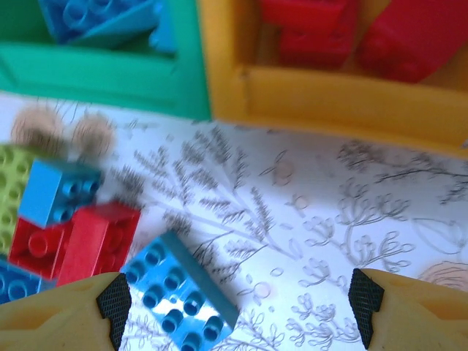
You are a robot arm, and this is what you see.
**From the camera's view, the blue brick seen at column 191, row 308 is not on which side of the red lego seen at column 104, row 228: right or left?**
left

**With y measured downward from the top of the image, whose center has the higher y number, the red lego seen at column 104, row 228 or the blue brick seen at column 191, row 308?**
the blue brick

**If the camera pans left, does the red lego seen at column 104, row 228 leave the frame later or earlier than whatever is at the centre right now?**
later

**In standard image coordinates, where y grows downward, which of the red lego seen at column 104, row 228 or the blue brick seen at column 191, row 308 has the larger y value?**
the blue brick

